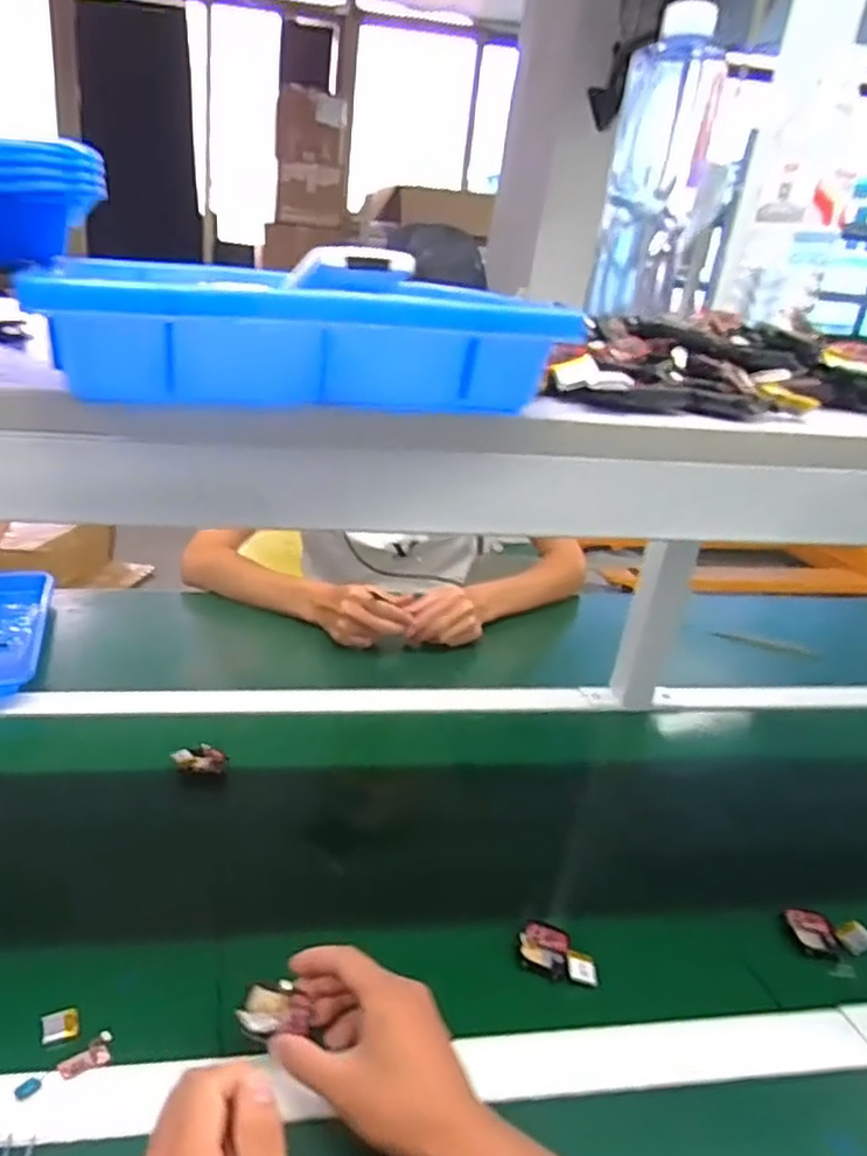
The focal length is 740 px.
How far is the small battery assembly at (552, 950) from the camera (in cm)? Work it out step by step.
Endpoints: (516, 937), (597, 971)
Physical size ≈ 6.9 cm
Size in the image = √((597 − 516)² + (971 − 937)²) = 88 px
Depth = focal length × physical size ÷ size in the image = 740 × 6.9 ÷ 88 = 58.0 cm
